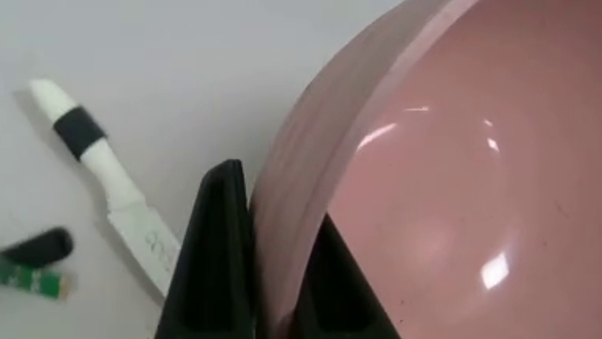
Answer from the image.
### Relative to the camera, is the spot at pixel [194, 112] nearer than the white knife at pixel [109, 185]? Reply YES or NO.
NO

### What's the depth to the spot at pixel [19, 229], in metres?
0.266 m

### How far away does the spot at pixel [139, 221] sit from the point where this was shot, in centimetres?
28.6 cm

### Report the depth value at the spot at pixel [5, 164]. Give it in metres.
0.277 m

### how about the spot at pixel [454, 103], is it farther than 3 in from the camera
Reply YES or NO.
YES

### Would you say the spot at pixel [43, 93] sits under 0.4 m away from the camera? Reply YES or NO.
YES

